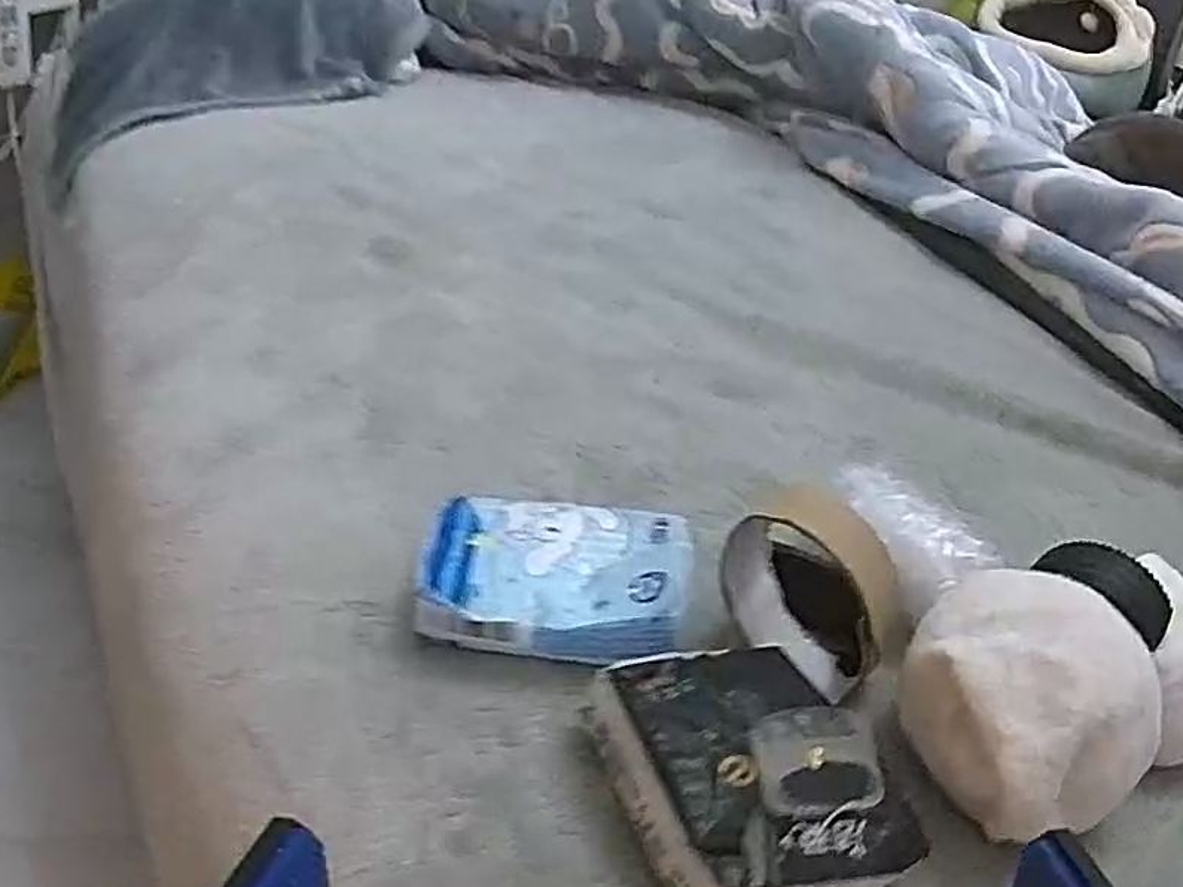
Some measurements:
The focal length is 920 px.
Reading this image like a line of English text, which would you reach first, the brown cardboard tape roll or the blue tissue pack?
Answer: the blue tissue pack
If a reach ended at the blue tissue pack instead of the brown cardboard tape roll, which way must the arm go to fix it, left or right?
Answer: right
